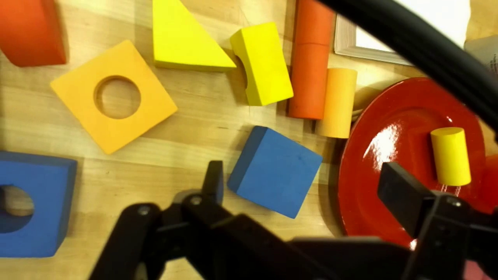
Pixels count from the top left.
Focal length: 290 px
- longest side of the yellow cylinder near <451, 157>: 8.4 cm
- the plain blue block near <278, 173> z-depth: 29.8 cm
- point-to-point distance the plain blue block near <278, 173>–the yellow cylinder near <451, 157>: 27.4 cm
